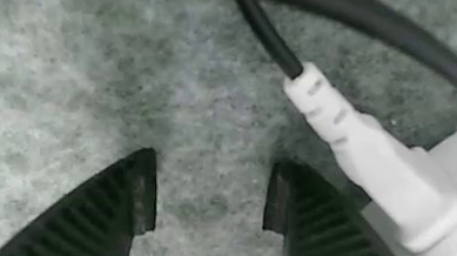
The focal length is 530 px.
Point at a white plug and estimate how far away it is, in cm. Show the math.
Pixel: (405, 182)
Edge pixels: (310, 63), (443, 235)
Size in the image = sqrt((443 - 310)**2 + (235 - 63)**2) = 217 px
Real size ~ 4.0 cm
Distance = focal length * real size / size in the image = 530 * 4.0 / 217 = 9.8 cm
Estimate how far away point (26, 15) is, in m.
0.108
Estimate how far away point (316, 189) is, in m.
0.108
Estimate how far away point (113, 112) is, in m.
0.119
